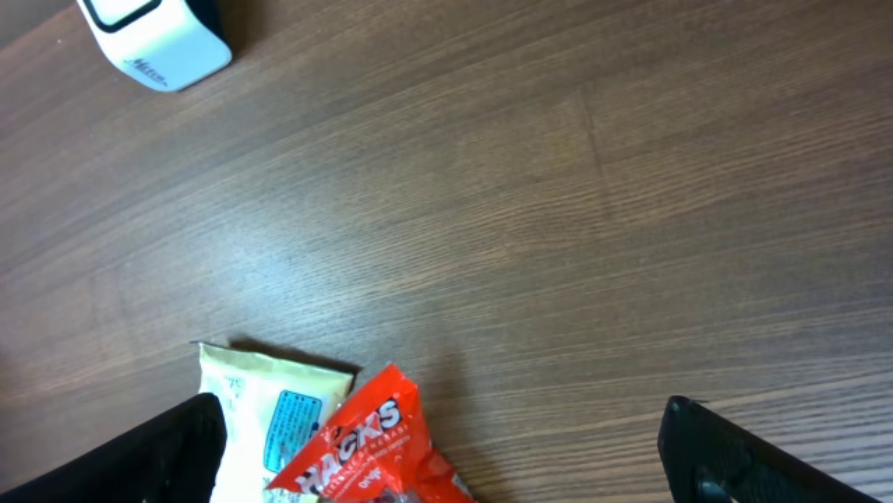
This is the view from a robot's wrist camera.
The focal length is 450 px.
In a top-to-bottom list of what's in the photo, would the orange pack be placed ahead of the white barcode scanner? Answer: no
To bring the orange pack toward the white barcode scanner, should the gripper drag it leftward in the image? Answer: yes
If you're looking at the orange pack in the image and want to look at the white barcode scanner next, which way do you shift your gaze, right or left? Answer: left
In image coordinates where y increases downward, which object has the bigger y value: the white barcode scanner or the orange pack? Answer: the orange pack
